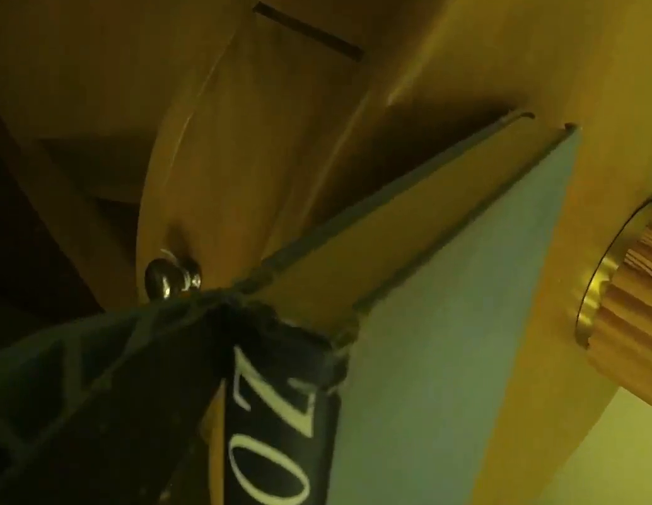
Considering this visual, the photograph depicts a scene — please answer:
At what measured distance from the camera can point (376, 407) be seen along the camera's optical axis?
111 millimetres

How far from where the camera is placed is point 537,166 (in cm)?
16.9

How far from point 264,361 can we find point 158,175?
0.20 meters

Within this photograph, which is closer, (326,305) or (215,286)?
(326,305)

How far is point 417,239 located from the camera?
0.394ft

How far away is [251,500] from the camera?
105 millimetres

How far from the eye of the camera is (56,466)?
0.08 metres

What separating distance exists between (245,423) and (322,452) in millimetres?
12

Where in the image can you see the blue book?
[444,394]

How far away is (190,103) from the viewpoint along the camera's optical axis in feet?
0.86

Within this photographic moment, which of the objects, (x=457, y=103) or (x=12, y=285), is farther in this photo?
(x=12, y=285)

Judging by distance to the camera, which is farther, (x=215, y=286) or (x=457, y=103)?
(x=215, y=286)

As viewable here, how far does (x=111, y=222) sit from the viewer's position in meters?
0.54

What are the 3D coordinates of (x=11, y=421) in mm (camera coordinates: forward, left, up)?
(79, 38, -20)

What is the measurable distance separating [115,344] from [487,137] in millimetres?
123

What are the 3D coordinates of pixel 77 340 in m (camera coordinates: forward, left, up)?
(0.092, 0.034, -0.012)

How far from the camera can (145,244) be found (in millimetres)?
281

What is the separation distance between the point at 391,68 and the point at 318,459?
0.341ft
